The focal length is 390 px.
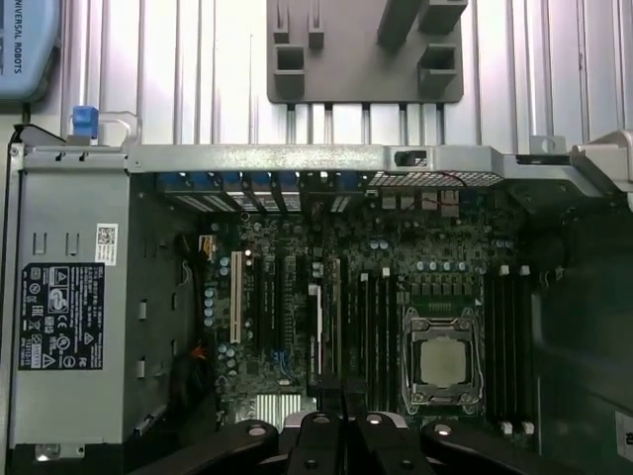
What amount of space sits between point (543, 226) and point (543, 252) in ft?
0.08

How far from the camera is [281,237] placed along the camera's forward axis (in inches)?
15.19

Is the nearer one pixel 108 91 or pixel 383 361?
pixel 383 361

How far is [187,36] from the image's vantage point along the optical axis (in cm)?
41.7

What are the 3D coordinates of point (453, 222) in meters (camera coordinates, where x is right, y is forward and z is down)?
(0.138, 0.390, -0.021)

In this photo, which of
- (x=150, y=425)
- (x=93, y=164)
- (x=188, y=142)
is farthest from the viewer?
(x=188, y=142)

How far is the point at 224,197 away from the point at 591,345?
0.31m

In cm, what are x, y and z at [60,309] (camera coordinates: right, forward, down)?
(-15.3, 23.4, 4.0)

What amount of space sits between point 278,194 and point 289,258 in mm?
104

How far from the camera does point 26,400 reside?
0.23m

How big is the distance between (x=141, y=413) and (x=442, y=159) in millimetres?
255

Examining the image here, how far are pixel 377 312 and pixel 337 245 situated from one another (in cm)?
7.5

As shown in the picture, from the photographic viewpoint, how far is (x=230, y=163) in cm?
23.6

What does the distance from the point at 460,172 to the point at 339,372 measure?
0.22 meters

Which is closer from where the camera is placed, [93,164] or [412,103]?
[93,164]

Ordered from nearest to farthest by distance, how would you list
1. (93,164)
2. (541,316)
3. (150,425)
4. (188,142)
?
(93,164) → (150,425) → (541,316) → (188,142)

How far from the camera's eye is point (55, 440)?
9.05 inches

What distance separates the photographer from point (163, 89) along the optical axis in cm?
41.2

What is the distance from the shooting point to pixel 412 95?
41.1 cm

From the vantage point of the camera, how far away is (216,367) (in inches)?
14.66

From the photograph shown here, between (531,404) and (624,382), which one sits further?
(531,404)

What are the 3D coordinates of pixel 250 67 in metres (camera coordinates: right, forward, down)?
(-0.068, 0.416, -0.187)

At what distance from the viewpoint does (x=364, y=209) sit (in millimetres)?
389
